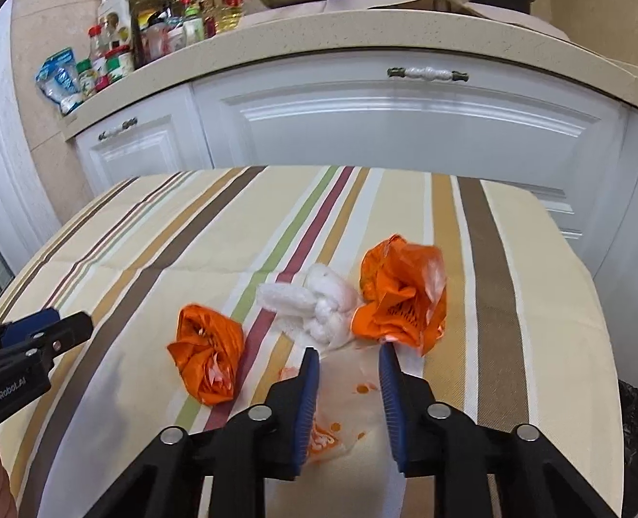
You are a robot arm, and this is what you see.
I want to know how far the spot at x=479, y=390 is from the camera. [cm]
12.8
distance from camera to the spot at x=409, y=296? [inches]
5.0
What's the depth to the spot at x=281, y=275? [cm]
21.8
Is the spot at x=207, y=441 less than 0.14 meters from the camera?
Yes.
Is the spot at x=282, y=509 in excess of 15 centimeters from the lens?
No.
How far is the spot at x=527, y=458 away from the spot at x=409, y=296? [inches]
3.5
